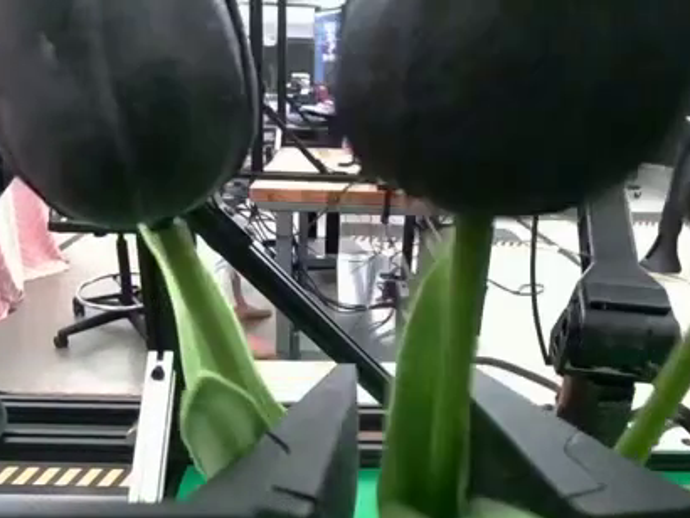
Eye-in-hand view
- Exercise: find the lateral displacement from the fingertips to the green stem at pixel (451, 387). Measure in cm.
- 0.6 cm right, roughly.
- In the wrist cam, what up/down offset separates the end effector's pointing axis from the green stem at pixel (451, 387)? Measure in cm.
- I'd say 1.5 cm up.
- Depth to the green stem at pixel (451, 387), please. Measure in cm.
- 8.2 cm or so.
